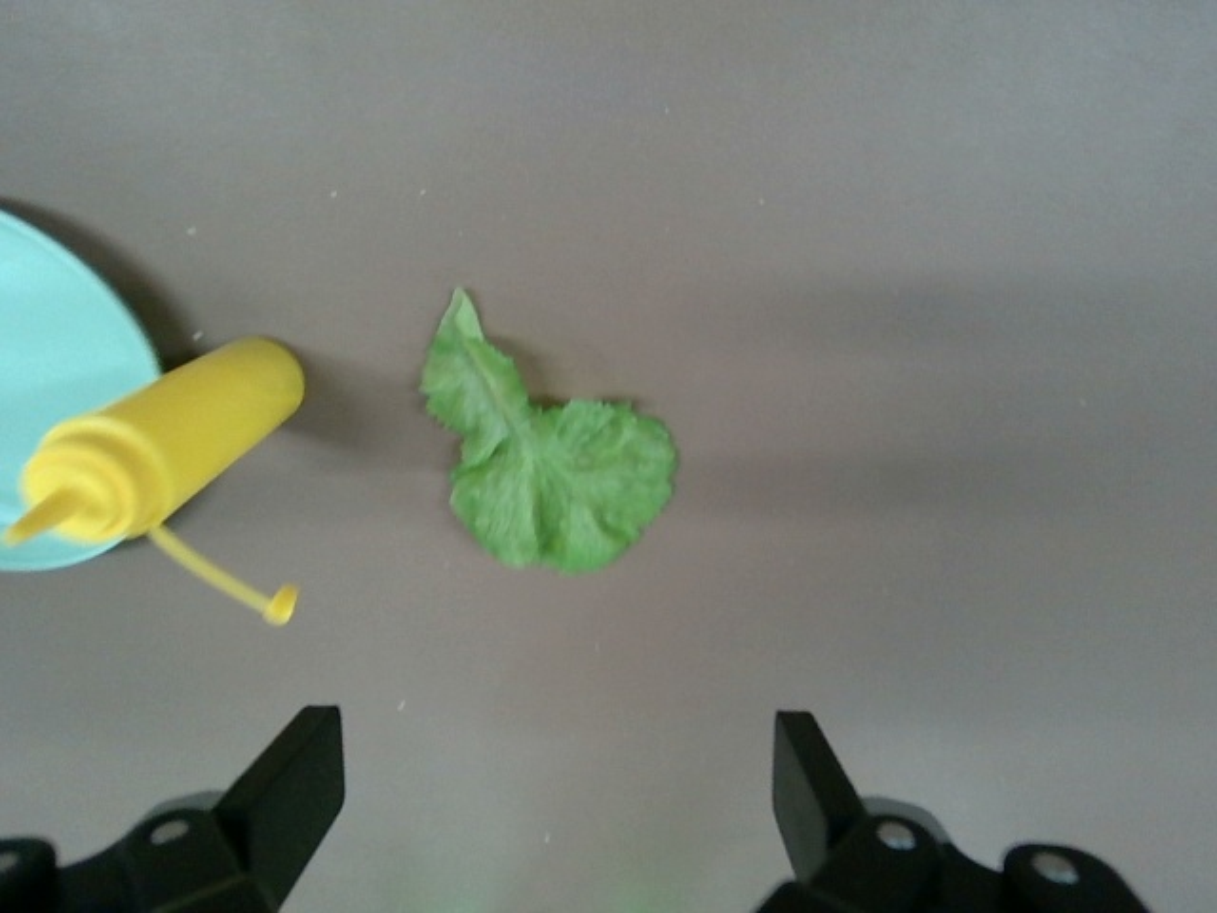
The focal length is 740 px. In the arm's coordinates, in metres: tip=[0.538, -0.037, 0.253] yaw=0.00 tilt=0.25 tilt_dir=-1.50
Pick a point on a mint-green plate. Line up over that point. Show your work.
Mint-green plate: pixel (78, 352)
Where the gripper would land: (578, 418)
Error right in the image ≈ -0.258 m
Error up in the image ≈ 0.034 m
Image right, in the arm's axes = (cos(yaw), sin(yaw)) = (cos(0.00), sin(0.00)) = (1.000, 0.000)
Image up, in the arm's axes = (-sin(yaw), cos(yaw)) = (0.000, 1.000)
Move = error right · image right + error up · image up = -0.258 · (1.000, 0.000) + 0.034 · (0.000, 1.000) = (-0.258, 0.034) m
New position = tip + move = (0.538, -0.037) + (-0.258, 0.034) = (0.280, -0.003) m
Distance to move = √((-0.258)² + 0.034²) = 0.260 m
Already lined up (within 0.02 m)? 0.260 ≥ 0.02, so no
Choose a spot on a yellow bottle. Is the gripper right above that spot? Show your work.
Yellow bottle: pixel (116, 466)
Where the gripper would land: (578, 418)
Error right in the image ≈ -0.157 m
Error up in the image ≈ 0.024 m, ignoring height (the point only appears below the landing spot because of the viewpoint)
Image right, in the arm's axes = (cos(yaw), sin(yaw)) = (cos(0.00), sin(0.00)) = (1.000, 0.000)
Image up, in the arm's axes = (-sin(yaw), cos(yaw)) = (0.000, 1.000)
Move = error right · image right + error up · image up = -0.157 · (1.000, 0.000) + 0.024 · (0.000, 1.000) = (-0.157, 0.024) m
New position = tip + move = (0.538, -0.037) + (-0.157, 0.024) = (0.381, -0.013) m
Distance to move = √((-0.157)² + 0.024²) = 0.159 m
Lined up (within 0.02 m)? 0.159 ≥ 0.02, so no
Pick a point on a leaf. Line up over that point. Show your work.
Leaf: pixel (560, 485)
Where the gripper would land: (578, 418)
Error right in the image ≈ -0.012 m
Error up in the image ≈ -0.044 m
Image right, in the arm's axes = (cos(yaw), sin(yaw)) = (cos(0.00), sin(0.00)) = (1.000, 0.000)
Image up, in the arm's axes = (-sin(yaw), cos(yaw)) = (0.000, 1.000)
Move = error right · image right + error up · image up = -0.012 · (1.000, 0.000) + (-0.044) · (0.000, 1.000) = (-0.012, -0.044) m
New position = tip + move = (0.538, -0.037) + (-0.012, -0.044) = (0.526, -0.081) m
Distance to move = √((-0.012)² + (-0.044)²) = 0.046 m
Already lined up (within 0.02 m)? 0.046 ≥ 0.02, so no
